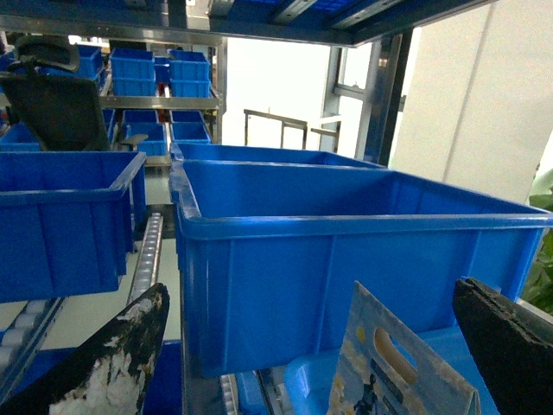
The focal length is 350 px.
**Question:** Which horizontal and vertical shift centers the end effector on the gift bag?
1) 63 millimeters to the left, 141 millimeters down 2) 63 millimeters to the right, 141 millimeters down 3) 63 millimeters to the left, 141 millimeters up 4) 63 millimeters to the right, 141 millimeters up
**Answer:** 2

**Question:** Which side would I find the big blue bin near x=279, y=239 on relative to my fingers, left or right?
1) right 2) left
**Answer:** 2

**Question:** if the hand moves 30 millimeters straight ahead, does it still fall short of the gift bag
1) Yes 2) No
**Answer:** 1

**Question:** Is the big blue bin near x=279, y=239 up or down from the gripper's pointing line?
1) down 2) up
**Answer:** 1

